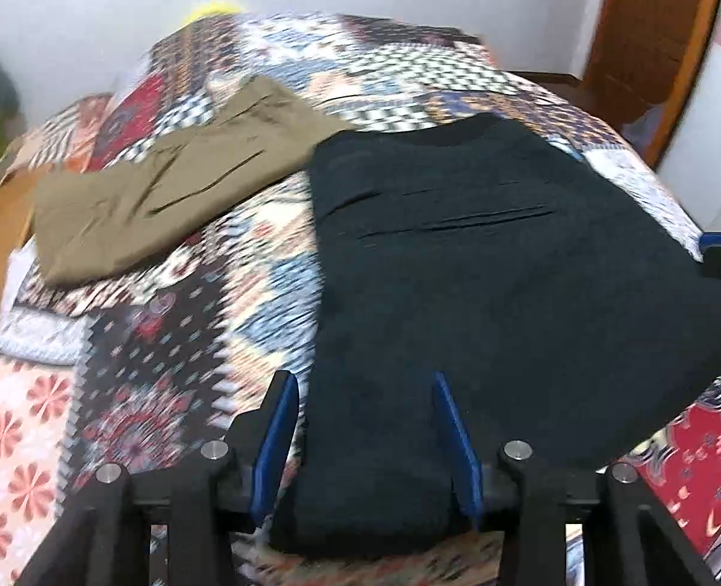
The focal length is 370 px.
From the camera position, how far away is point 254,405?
0.166 m

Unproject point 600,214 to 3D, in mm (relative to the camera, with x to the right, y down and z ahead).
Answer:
(141, -46, 182)

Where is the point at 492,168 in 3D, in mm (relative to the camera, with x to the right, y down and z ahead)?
(83, -78, 216)

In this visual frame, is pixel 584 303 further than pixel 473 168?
No

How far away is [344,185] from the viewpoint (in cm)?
20.2

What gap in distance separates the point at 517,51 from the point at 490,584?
92.09 inches

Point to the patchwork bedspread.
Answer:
(136, 381)

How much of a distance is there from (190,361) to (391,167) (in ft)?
0.549

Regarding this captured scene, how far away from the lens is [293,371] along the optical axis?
177 mm

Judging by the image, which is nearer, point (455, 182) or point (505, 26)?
point (455, 182)

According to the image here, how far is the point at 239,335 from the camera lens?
195mm

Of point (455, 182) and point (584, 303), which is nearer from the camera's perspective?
point (584, 303)

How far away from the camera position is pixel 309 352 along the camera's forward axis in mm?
184

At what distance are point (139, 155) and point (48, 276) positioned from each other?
22.5cm

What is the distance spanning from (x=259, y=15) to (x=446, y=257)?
0.742m

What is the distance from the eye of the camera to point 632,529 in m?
0.046

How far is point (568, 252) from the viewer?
16.6 centimetres

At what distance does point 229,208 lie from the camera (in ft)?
0.941

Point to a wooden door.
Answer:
(660, 8)
